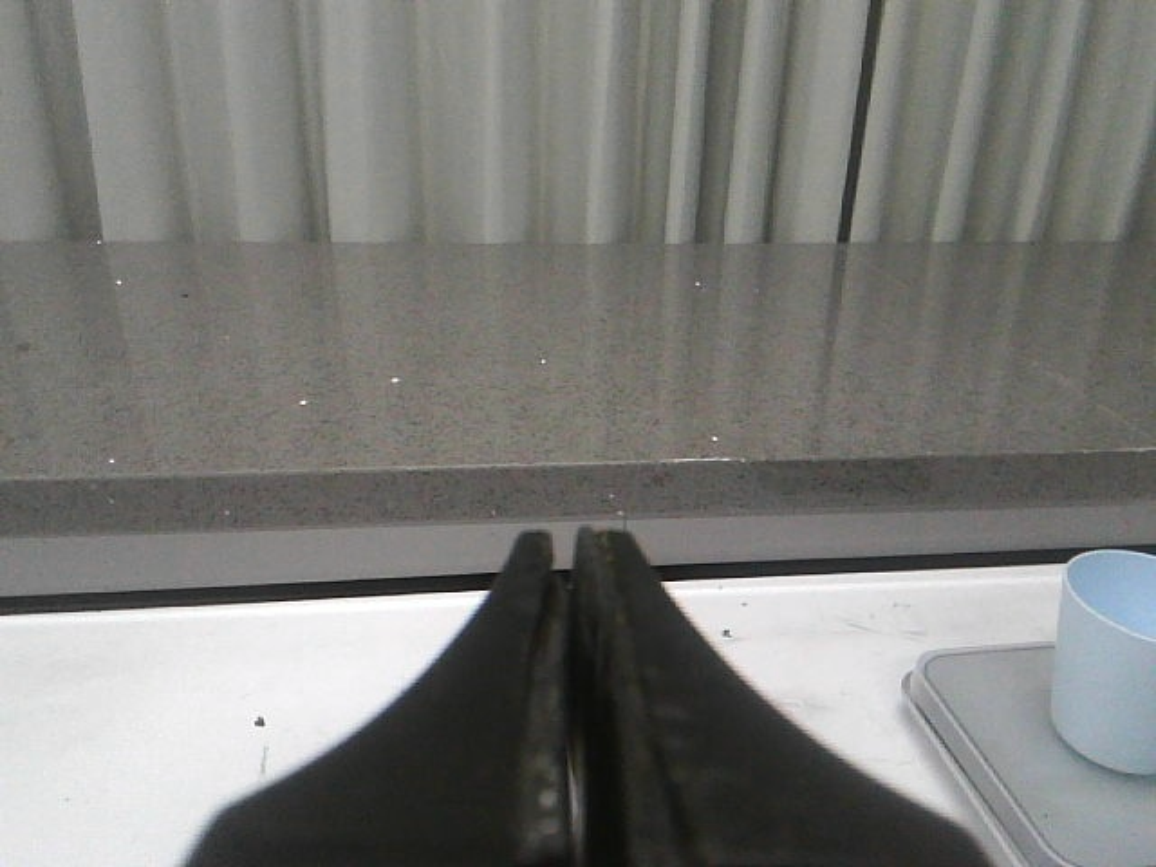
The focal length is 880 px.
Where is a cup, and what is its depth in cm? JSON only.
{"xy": [1106, 633], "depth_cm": 39.1}
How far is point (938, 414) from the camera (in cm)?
66.7
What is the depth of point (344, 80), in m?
1.115
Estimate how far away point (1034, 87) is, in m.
1.226
